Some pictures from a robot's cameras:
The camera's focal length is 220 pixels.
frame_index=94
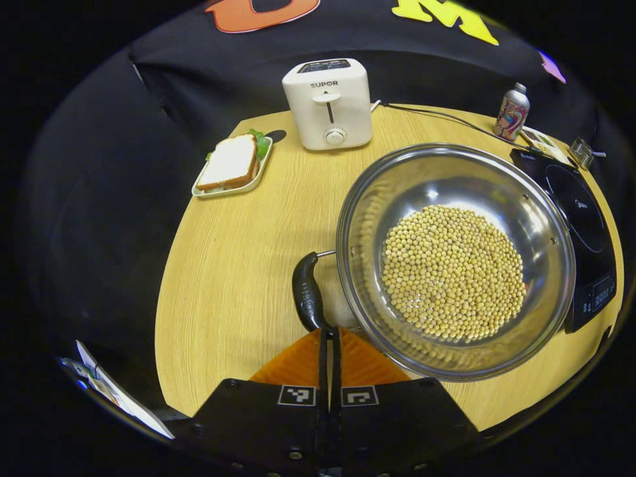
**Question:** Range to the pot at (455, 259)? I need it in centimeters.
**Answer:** 20.0 cm

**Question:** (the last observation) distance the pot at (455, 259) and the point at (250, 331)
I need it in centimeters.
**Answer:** 25.2 cm

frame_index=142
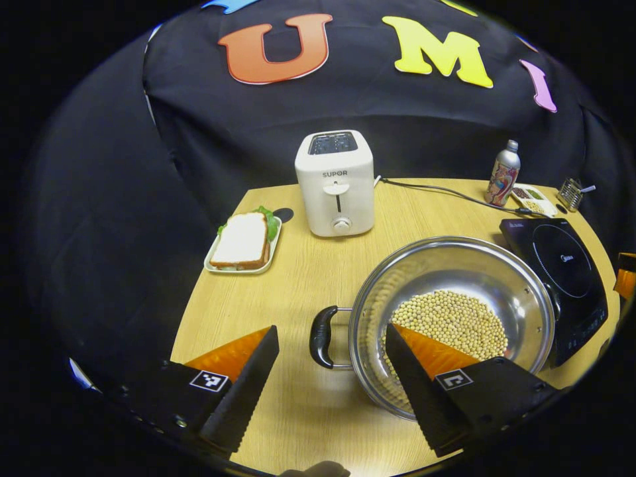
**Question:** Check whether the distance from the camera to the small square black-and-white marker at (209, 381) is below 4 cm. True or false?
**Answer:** false

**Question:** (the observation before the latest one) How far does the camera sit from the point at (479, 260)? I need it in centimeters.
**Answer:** 19.2 cm

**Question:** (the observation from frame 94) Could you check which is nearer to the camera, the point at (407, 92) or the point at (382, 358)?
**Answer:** the point at (382, 358)

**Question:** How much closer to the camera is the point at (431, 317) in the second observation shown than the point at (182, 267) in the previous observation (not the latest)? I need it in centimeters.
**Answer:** 4.0 cm

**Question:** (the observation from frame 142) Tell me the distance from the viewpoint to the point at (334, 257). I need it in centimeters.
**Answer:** 35.6 cm

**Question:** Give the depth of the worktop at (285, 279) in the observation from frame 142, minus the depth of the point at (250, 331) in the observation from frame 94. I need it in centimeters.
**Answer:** 12.0 cm

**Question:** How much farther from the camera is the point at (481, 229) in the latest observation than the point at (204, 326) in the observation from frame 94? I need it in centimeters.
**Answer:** 11.8 cm

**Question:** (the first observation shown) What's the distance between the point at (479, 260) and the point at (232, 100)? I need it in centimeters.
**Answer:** 69.5 cm

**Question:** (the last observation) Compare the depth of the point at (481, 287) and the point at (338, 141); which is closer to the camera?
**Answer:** the point at (481, 287)

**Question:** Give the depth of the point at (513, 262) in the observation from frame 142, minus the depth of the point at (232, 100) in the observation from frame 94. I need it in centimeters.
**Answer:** -25.0 cm

